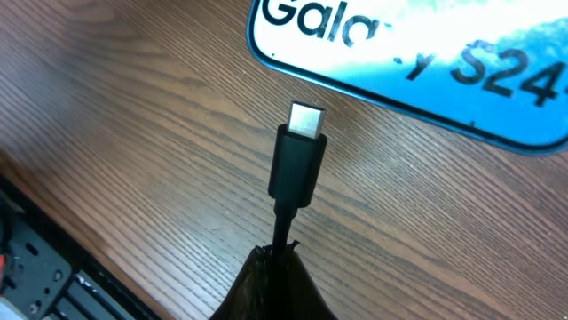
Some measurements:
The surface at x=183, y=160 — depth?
Seen from the camera, the surface at x=183, y=160 lies at a depth of 10.4 in.
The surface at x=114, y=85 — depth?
Seen from the camera, the surface at x=114, y=85 lies at a depth of 10.9 in.
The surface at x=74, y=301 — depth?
Seen from the camera, the surface at x=74, y=301 lies at a depth of 10.5 in.
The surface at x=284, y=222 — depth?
Seen from the camera, the surface at x=284, y=222 lies at a depth of 3.6 in.
